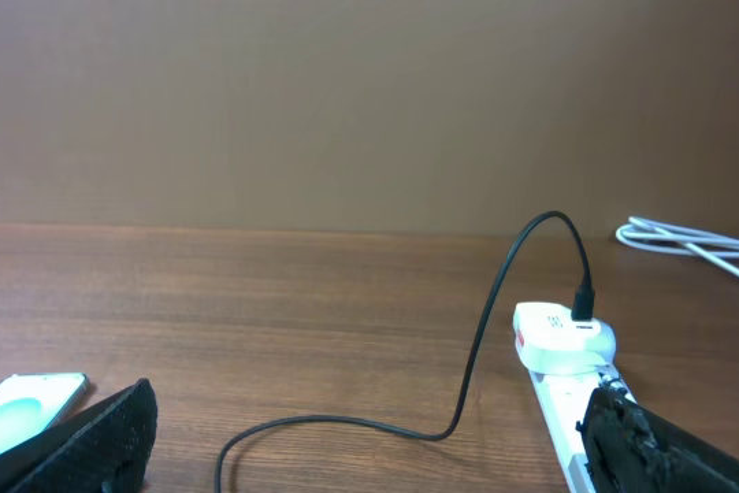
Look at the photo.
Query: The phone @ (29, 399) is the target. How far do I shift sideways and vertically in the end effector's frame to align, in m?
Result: left: 0.260; down: 0.173
